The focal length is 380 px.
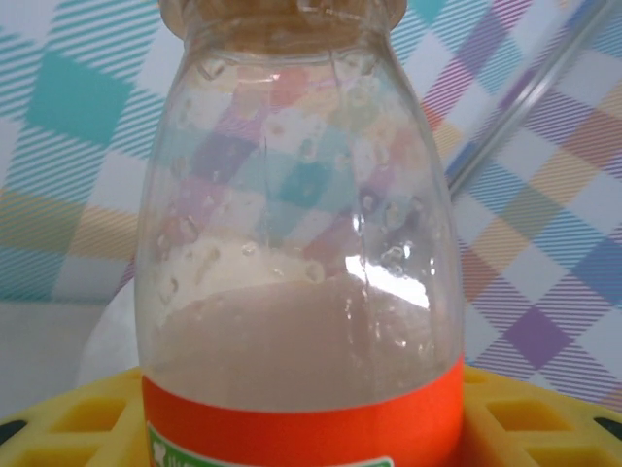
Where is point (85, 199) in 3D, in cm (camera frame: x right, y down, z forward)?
(-28.9, -4.6, 49.7)

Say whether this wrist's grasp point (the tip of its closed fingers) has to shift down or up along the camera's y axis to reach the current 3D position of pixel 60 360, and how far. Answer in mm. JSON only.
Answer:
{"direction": "down", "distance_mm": 128}

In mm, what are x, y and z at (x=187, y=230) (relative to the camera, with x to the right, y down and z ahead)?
(-21, -1, 68)

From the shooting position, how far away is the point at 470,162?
0.848 metres

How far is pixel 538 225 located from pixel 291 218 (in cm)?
83.4

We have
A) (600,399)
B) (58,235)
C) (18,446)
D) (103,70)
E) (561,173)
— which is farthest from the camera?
(561,173)

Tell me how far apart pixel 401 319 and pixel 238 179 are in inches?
1.45

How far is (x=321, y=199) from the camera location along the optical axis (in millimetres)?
65

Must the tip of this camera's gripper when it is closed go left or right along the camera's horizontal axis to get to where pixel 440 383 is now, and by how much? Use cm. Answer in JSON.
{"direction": "right", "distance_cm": 2.1}

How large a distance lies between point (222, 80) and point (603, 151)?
0.849 m

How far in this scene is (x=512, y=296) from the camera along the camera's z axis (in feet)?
2.524

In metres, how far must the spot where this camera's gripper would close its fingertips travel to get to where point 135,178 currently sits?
0.490

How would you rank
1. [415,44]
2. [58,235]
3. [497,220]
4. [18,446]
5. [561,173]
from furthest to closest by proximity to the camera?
[497,220] → [561,173] → [415,44] → [58,235] → [18,446]

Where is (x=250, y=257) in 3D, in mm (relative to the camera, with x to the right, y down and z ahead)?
(-9, 4, 63)

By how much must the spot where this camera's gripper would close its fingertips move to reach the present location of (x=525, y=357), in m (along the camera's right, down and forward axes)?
(0.426, 0.203, 0.642)

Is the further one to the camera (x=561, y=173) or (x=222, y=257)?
(x=561, y=173)

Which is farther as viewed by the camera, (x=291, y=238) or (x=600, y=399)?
(x=600, y=399)

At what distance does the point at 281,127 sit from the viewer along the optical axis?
6.9 cm

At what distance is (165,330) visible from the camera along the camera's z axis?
0.064m

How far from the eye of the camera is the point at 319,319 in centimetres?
5.9

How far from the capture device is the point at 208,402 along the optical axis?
56mm

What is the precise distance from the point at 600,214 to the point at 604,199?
0.027 metres

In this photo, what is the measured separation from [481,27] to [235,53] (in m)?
0.713

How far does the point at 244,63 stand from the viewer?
2.89 inches

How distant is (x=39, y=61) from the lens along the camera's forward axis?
1.254ft

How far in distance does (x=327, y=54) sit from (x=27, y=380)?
54.6cm

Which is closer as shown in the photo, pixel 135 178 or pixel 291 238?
pixel 291 238
